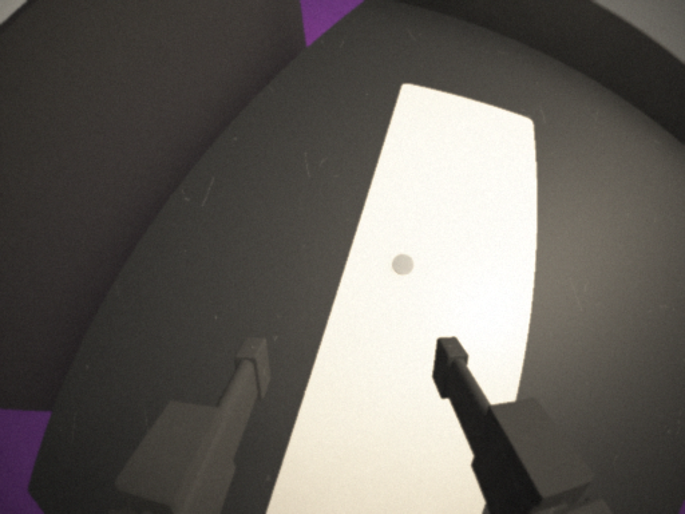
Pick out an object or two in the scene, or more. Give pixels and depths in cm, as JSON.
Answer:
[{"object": "coin", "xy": [403, 264], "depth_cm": 33.8}]

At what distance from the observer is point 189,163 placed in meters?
0.654

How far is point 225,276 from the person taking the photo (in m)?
0.343

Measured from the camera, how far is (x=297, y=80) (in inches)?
17.93

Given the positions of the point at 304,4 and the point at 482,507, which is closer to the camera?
the point at 482,507

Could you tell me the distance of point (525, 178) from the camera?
37.6 centimetres

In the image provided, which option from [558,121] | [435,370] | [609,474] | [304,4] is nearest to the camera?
[435,370]

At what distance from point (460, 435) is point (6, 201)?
2.138ft

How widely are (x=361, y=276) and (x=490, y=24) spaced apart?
0.591m

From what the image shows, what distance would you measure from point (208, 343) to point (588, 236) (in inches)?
18.71

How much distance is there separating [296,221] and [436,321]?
0.186 metres

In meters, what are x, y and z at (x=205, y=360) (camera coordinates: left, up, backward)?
(0.143, -0.108, -0.310)

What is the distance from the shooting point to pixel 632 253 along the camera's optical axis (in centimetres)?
33.2

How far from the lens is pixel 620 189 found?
14.54 inches

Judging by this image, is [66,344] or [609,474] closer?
[609,474]

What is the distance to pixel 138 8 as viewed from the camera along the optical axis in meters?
0.341

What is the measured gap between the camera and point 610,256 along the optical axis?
33.2 centimetres

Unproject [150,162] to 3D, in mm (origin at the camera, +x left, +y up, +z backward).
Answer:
(375, 184, -548)
